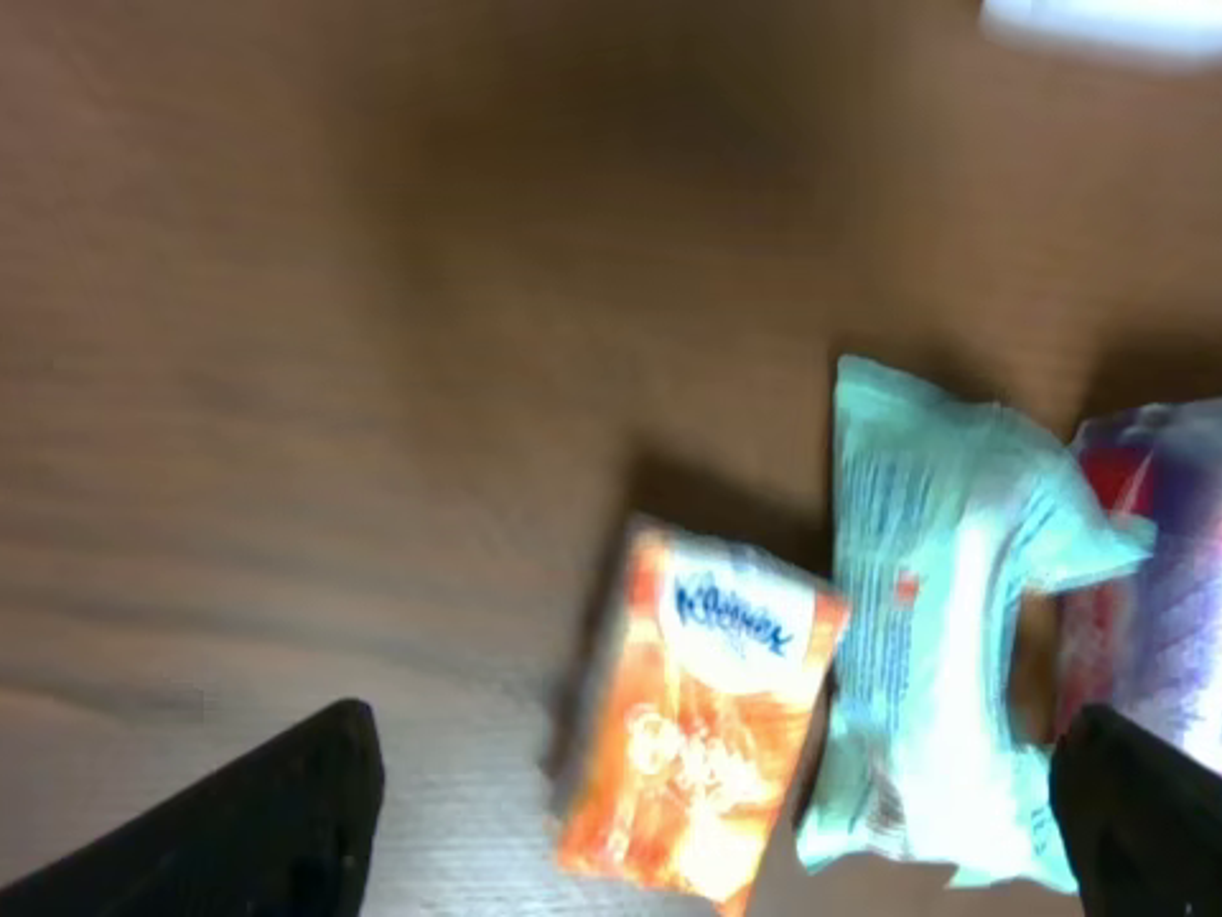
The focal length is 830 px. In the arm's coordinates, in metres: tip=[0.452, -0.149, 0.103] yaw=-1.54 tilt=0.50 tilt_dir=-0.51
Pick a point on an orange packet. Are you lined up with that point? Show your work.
Orange packet: pixel (731, 622)
Spot straight below the gripper: (586, 587)
Offset right in the picture ~ 0.026 m
Offset up in the picture ~ -0.003 m
Picture right, in the arm's axes = (cos(yaw), sin(yaw)) = (cos(-1.54), sin(-1.54)) = (0.031, -1.000)
Picture up, in the arm's axes = (-sin(yaw), cos(yaw)) = (1.000, 0.031)
Move = offset right * picture right + offset up * picture up = 0.026 * (0.031, -1.000) + (-0.003) * (1.000, 0.031) = (-0.002, -0.026) m
New position = tip + move = (0.452, -0.149) + (-0.002, -0.026) = (0.450, -0.175) m
Length of the move = sqrt((-0.002)**2 + (-0.026)**2) = 0.026 m
Lined up (within 0.02 m)? 0.026 >= 0.02, so no
